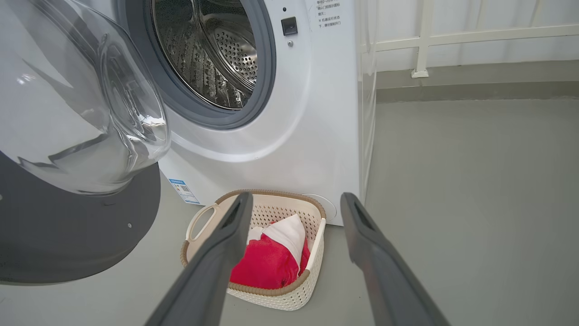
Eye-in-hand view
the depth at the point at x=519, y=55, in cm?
101.0 cm

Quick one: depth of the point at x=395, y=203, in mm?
628 mm

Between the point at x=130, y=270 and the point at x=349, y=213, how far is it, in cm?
79.0 cm

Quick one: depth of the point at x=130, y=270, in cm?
65.3 cm

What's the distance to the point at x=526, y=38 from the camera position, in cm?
88.1 cm

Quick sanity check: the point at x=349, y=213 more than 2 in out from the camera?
Yes

